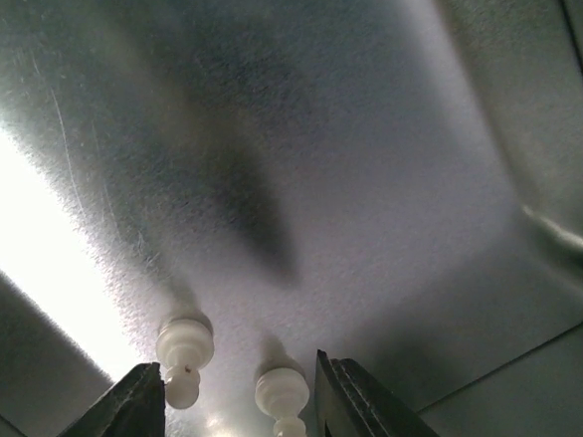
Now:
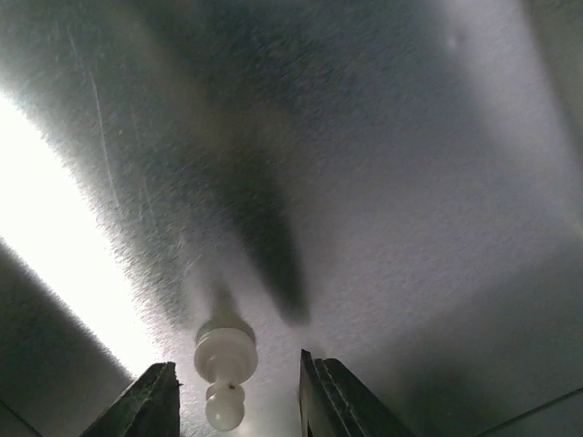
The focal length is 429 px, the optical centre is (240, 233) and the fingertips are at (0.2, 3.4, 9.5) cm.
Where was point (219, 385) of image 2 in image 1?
[176, 369]
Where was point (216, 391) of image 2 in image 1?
[173, 374]
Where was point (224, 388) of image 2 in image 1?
[180, 371]
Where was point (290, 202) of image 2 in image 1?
[239, 202]
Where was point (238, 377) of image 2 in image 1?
[195, 363]
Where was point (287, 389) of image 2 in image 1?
[242, 373]
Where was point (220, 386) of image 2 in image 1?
[177, 370]
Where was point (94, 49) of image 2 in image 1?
[55, 70]
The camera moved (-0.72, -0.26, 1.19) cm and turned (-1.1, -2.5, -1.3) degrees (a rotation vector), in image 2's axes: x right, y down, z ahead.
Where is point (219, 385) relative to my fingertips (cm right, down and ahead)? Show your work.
In image 1: (176, 369)
Lens distortion: small
Without the rotation = (176, 369) rotated by (1.1, 2.5, 1.3) degrees = (192, 358)
Parallax in x = 192 - 219 = -27 px
Pixels from centre = 192 - 240 = -48 px
Depth = (focal length * move right - pixels from centre * move ahead) / parallax = (429 * (-0.72) - (-48) * 1.19) / (-27) = (-308.88 - (-57.12)) / (-27) = -251.76 / (-27) = 9.3 cm
Right of the camera = (x - centre x) * depth / focal length = (219 - 240) * 9.3 / 429 = -0.5 cm
Down from the camera = (y - centre y) * depth / focal length = (385 - 233) * 9.3 / 429 = 3.3 cm
Offset = (right, down, depth) - fingertips = (-0.5, 3.3, 9.3) - (0.2, 3.4, 9.5) = (-0.7, -0.1, -0.2) cm
Is that point where the fingertips would close? yes
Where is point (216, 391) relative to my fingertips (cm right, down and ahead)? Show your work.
In image 1: (173, 374)
Lens distortion: small
Without the rotation = (173, 374) rotated by (1.1, 2.5, 1.3) degrees = (189, 363)
Parallax in y = 363 - 391 = -28 px
Pixels from centre = 363 - 233 = 130 px
Depth = (focal length * move down - pixels from centre * move ahead) / parallax = (429 * (-0.26) - 130 * 1.19) / (-28) = (-111.54 - 154.7) / (-28) = -266.24 / (-28) = 9.5 cm
Right of the camera = (x - centre x) * depth / focal length = (216 - 240) * 9.5 / 429 = -0.5 cm
Down from the camera = (y - centre y) * depth / focal length = (391 - 233) * 9.5 / 429 = 3.5 cm
Offset = (right, down, depth) - fingertips = (-0.5, 3.5, 9.5) - (0.2, 3.4, 9.5) = (-0.7, 0.1, 0.0) cm
Is that point where the fingertips would close? yes
